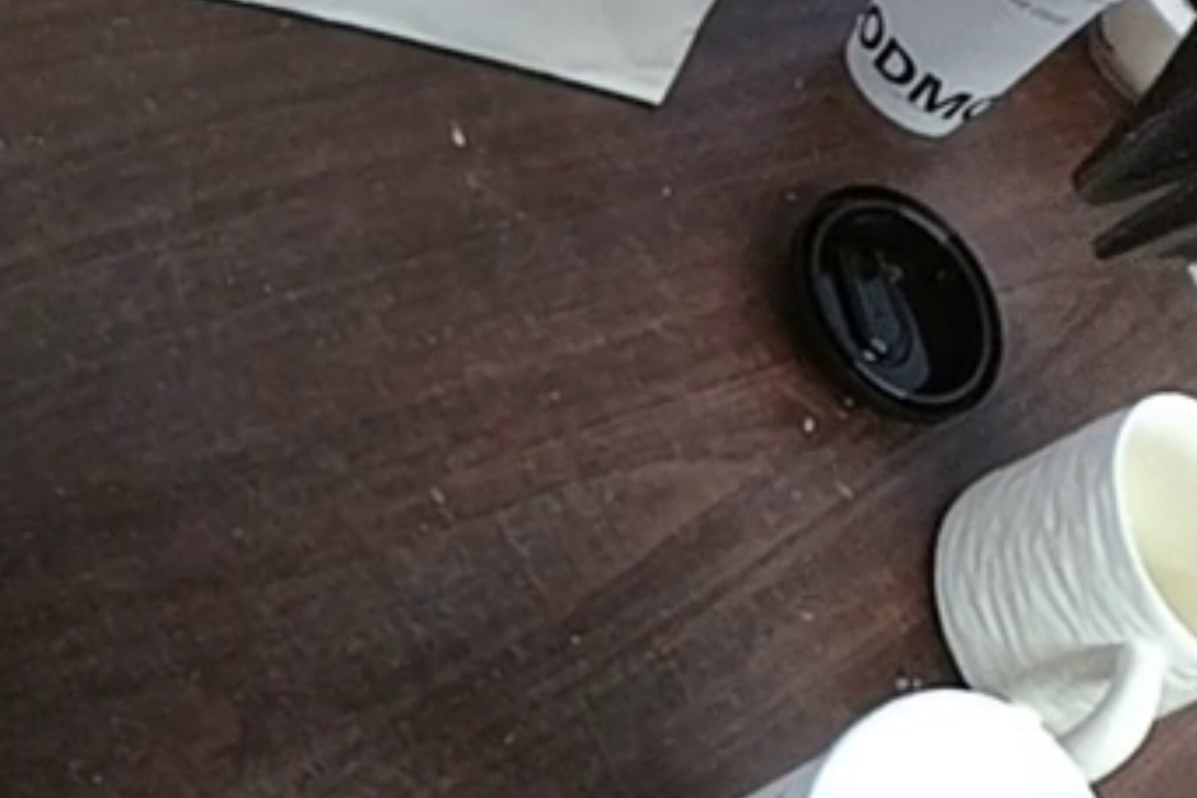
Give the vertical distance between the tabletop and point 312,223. 0.0 centimeters
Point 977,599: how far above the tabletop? 2.2 centimeters
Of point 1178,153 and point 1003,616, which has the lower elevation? point 1003,616
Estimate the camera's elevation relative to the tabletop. 29.4 centimeters
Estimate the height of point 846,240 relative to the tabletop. 1.5 centimeters
